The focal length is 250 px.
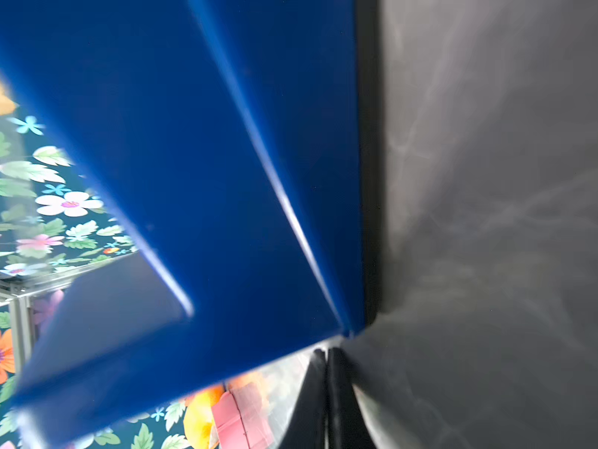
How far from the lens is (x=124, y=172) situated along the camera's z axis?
0.153 feet

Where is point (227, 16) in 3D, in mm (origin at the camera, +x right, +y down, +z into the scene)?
(-11, -31, 40)

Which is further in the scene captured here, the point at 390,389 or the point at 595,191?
the point at 390,389

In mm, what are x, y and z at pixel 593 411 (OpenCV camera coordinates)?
(44, 26, 34)

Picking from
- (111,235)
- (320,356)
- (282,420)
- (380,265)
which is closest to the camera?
(380,265)

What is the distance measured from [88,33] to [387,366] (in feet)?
0.306

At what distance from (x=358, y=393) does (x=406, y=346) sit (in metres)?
0.038

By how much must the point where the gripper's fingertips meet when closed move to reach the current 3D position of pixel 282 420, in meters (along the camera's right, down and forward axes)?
(-0.021, 0.094, 0.105)

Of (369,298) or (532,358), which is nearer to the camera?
(532,358)

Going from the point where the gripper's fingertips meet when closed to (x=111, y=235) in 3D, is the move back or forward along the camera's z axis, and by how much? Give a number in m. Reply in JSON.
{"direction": "forward", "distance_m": 0.581}

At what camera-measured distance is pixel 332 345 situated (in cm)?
9.7

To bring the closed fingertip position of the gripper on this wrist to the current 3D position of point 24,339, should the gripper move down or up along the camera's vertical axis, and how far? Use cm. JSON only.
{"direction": "down", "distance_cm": 21.3}

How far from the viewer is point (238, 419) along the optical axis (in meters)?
0.466

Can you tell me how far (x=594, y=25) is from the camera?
26 mm

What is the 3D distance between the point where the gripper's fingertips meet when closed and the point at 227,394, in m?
0.529

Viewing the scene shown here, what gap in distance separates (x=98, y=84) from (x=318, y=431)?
0.258ft

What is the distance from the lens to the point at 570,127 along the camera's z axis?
0.030 metres

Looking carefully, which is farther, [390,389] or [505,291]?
[390,389]

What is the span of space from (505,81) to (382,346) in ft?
0.215

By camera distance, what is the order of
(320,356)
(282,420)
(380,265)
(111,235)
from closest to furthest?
(380,265), (320,356), (282,420), (111,235)

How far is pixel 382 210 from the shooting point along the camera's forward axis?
0.061 metres

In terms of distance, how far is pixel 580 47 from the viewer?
1.09 inches

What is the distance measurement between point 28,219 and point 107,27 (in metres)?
0.663

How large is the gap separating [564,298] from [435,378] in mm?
34

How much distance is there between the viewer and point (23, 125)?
34.4 cm

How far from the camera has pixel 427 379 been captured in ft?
0.199

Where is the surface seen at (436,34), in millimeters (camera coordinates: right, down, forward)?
(24, -31, 41)
